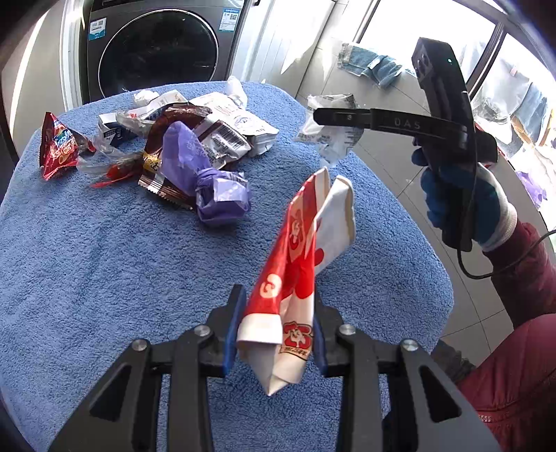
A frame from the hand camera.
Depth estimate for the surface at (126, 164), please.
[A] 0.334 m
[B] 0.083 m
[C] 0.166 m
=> [C] 0.166 m
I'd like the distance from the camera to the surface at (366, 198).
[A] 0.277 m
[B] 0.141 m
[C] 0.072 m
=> [A] 0.277 m
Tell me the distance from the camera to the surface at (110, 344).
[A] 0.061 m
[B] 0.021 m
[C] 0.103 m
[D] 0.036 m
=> [C] 0.103 m
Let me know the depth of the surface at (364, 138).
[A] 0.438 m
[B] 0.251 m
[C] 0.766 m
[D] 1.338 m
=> [C] 0.766 m
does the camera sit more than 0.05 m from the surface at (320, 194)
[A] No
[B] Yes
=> [B] Yes
